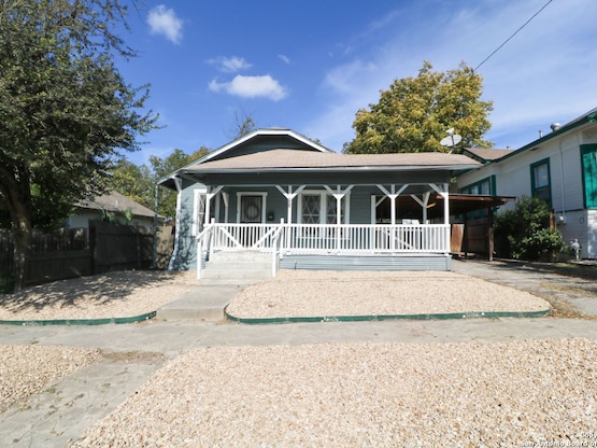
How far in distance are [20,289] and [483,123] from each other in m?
29.5

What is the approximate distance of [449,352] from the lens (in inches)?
156

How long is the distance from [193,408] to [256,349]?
1.59 meters

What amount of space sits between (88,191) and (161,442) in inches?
340

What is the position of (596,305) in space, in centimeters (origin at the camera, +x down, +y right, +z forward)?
(152, 559, 617)

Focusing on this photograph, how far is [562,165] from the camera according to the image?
13.1 m

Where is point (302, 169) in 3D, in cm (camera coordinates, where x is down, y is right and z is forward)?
(-187, 14, 1114)

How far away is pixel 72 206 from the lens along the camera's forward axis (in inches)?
457

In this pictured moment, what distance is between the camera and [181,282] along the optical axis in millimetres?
9615

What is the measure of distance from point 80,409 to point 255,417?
1646 mm

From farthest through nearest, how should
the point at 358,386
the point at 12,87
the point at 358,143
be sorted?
the point at 358,143 > the point at 12,87 > the point at 358,386

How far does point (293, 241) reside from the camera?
39.3 feet

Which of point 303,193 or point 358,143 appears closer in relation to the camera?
point 303,193

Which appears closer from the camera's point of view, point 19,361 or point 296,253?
point 19,361

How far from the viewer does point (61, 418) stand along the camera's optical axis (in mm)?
2724

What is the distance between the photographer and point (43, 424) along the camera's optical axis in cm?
264

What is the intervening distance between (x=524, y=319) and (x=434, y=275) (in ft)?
12.9

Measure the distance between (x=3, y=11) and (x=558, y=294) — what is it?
12523 mm

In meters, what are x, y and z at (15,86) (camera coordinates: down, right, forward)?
(-2.52, -5.20, 5.84)

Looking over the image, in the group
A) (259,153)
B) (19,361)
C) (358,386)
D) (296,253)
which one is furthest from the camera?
(259,153)

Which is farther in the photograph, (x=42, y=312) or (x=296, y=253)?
(x=296, y=253)

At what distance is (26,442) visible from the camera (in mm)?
2411

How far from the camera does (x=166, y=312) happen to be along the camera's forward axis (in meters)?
6.08
